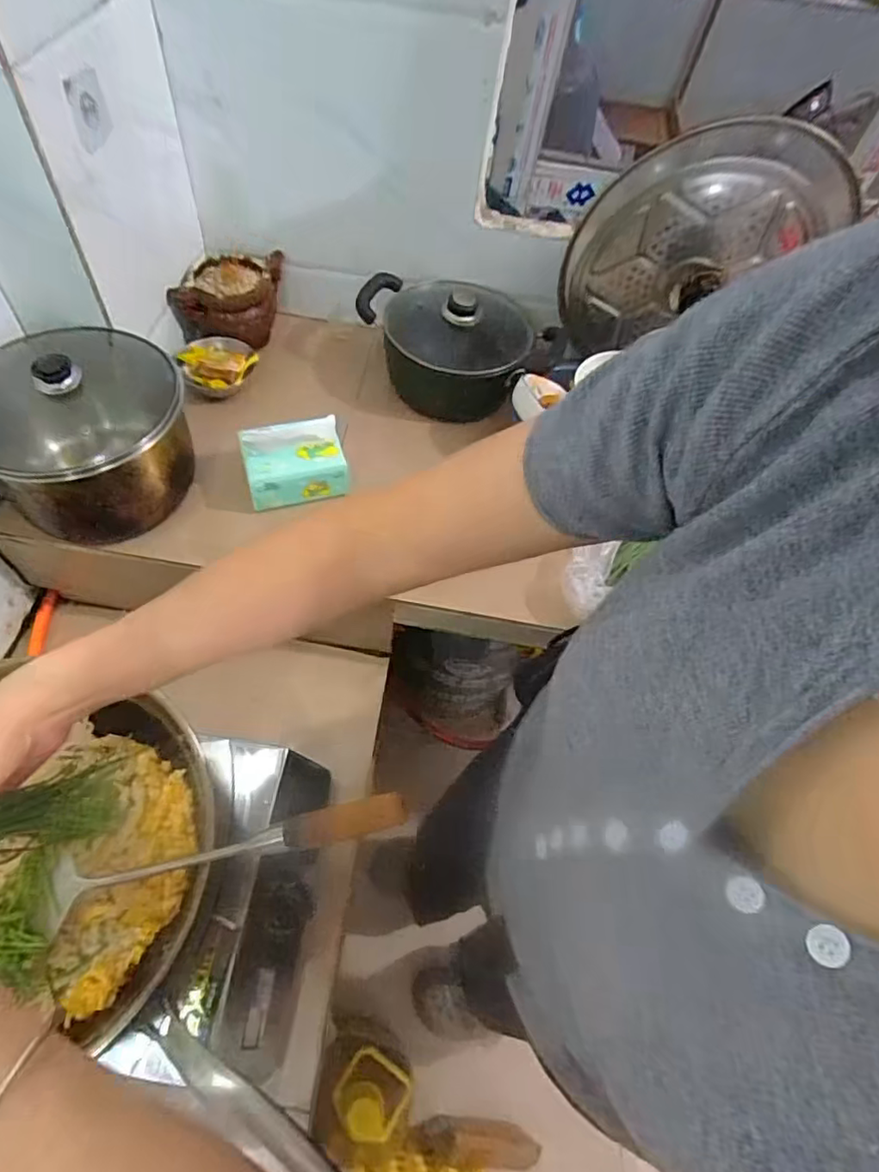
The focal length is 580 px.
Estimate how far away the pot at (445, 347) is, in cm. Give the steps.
Opposite edges: (361, 320), (531, 320)
Physical size ≈ 24.0 cm
Apparent size = 531 - 361 = 170 px
Distance from the camera = focal length * physical size / apparent size = 580 * 24.0 / 170 = 81.9 cm
